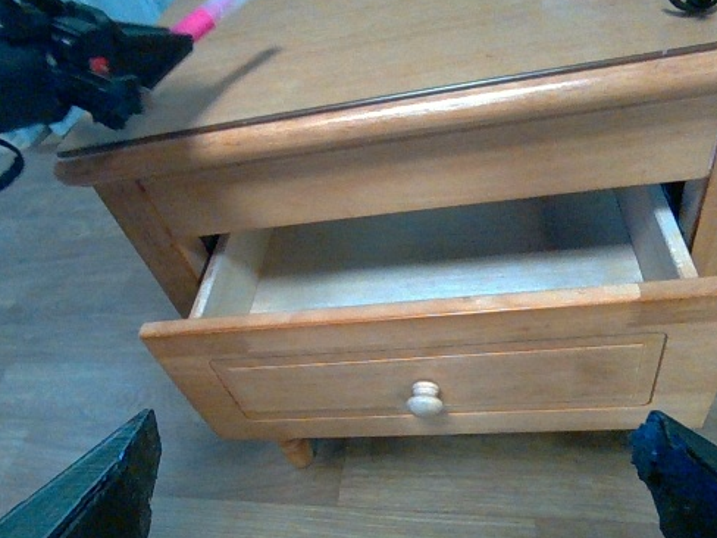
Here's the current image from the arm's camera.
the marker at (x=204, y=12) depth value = 36.6 cm.
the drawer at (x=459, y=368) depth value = 37.0 cm.
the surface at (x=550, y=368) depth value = 36.3 cm.
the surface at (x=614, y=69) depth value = 32.1 cm.
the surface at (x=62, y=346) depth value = 98.9 cm.
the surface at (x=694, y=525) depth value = 8.4 cm.
